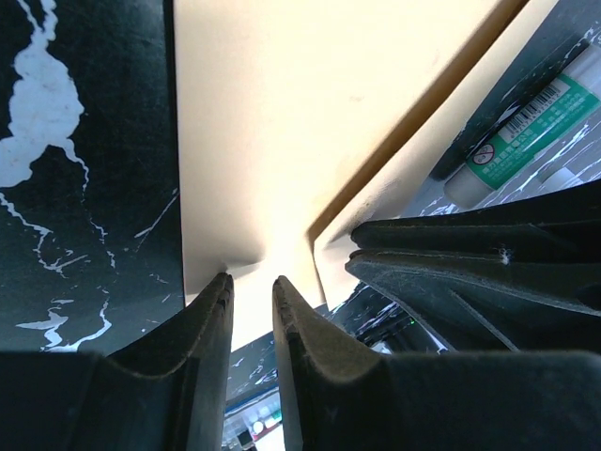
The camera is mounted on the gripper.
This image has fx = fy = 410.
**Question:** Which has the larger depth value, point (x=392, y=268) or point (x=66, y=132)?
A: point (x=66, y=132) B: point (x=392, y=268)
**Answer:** B

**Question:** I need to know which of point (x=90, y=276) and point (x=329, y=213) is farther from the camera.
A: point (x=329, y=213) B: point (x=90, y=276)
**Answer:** A

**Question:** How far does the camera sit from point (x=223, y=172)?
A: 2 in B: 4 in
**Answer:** B

